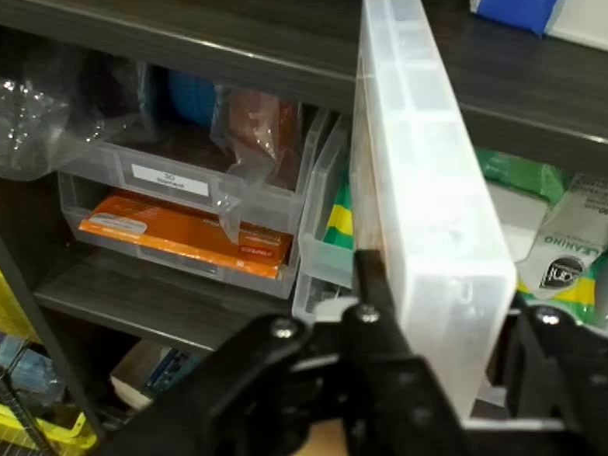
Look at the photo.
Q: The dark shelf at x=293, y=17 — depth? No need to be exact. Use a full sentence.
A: The dark shelf at x=293, y=17 lies at roughly 14 in from the camera.
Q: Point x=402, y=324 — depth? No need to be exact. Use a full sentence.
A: Point x=402, y=324 lies at roughly 5 in from the camera.
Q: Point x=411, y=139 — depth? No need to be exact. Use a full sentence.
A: Point x=411, y=139 lies at roughly 7 in from the camera.
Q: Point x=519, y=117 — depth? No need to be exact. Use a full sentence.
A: Point x=519, y=117 lies at roughly 12 in from the camera.
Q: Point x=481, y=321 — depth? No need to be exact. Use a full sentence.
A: Point x=481, y=321 lies at roughly 5 in from the camera.
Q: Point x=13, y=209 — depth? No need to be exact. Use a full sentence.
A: Point x=13, y=209 lies at roughly 23 in from the camera.
